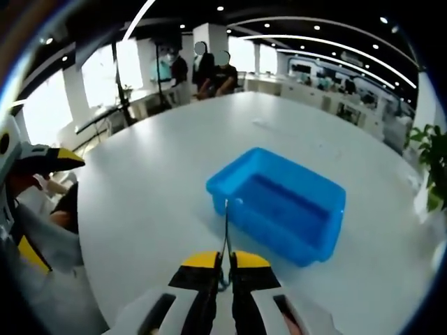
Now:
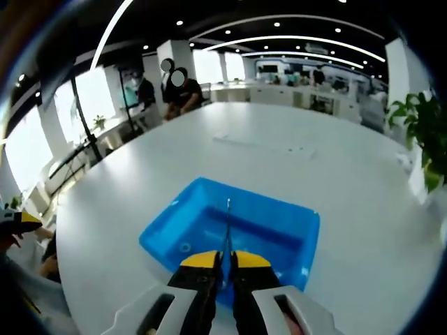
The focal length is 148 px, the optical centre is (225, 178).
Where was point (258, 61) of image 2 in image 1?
[292, 58]
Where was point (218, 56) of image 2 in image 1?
[254, 46]
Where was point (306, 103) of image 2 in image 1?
[334, 110]
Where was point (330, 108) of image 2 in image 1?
[356, 119]
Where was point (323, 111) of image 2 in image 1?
[349, 120]
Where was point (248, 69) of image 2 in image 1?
[281, 65]
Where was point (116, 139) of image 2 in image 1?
[141, 110]
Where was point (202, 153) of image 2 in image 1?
[245, 132]
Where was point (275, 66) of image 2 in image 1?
[308, 67]
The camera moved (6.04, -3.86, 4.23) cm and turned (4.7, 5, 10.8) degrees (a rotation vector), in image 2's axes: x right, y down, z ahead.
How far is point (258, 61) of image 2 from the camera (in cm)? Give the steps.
In image 1: (292, 58)
Lens distortion: too large to triangulate
Depth ~ 411.5 cm
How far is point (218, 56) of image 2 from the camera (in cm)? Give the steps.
In image 1: (254, 46)
Lens distortion: too large to triangulate
Depth ~ 389.3 cm
